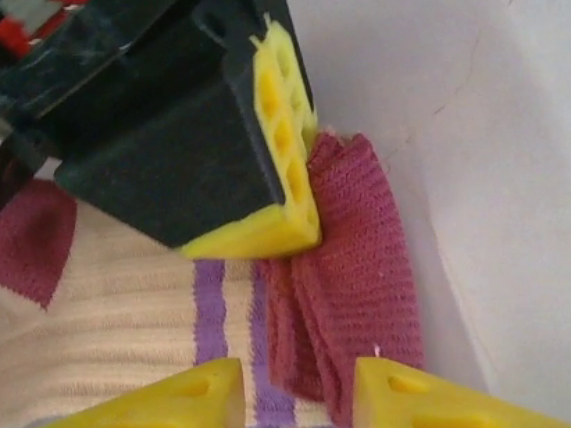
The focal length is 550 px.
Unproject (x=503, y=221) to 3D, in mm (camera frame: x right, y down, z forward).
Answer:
(61, 2, 152)

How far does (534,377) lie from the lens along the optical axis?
13.9 cm

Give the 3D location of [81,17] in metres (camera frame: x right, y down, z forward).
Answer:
(-0.030, -0.029, 0.079)

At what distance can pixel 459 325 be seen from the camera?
0.491 feet

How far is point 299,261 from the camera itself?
0.496 feet

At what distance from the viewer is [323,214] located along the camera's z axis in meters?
0.15

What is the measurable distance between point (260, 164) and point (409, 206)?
62 millimetres

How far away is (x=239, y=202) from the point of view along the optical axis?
13.0cm

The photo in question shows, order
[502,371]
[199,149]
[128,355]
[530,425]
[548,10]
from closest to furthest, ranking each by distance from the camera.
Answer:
[530,425] < [199,149] < [502,371] < [548,10] < [128,355]

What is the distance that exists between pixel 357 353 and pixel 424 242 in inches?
1.74

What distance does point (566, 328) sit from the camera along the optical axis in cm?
13.9

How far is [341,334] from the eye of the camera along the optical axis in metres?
0.13

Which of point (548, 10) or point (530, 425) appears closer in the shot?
point (530, 425)

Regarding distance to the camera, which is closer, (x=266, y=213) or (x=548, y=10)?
(x=266, y=213)

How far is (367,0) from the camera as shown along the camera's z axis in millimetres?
192

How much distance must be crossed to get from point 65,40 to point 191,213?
2.37 inches

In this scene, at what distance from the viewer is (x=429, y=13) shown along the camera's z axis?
0.18 meters

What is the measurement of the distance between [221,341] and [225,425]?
0.10 meters

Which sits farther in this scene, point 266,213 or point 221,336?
point 221,336

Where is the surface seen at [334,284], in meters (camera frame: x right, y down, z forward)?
(0.013, 0.018, 0.144)

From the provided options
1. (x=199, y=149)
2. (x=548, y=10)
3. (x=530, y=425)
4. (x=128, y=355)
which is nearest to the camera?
(x=530, y=425)

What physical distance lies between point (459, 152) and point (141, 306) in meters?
0.12

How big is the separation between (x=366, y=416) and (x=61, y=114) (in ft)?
0.32
